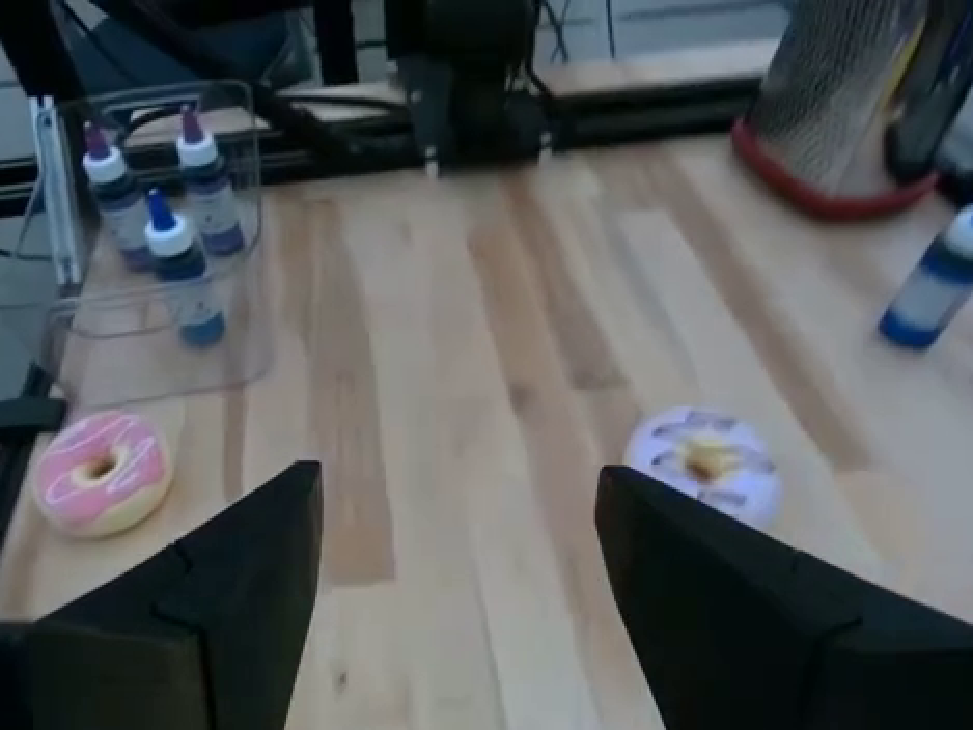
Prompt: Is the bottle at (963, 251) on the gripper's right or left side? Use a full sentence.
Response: The side of the gripper that the bottle at (963, 251) is on is the right.

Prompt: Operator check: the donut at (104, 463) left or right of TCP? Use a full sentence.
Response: Relative to the gripper, the donut at (104, 463) is on the left.

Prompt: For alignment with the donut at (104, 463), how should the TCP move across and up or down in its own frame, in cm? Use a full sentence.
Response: The alignment correction needed for the donut at (104, 463) in the gripper frame is 19.0 centimeters to the left and 13.7 centimeters down.

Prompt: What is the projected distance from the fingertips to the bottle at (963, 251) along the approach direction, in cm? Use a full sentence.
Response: The forward offset of the bottle at (963, 251) from the gripper's fingertips along the gripper's axis is 30.5 centimeters.

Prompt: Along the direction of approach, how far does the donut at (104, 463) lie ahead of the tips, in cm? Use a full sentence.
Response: Along the gripper's pointing direction, the donut at (104, 463) lies ahead of the fingertips by 26.9 centimeters.

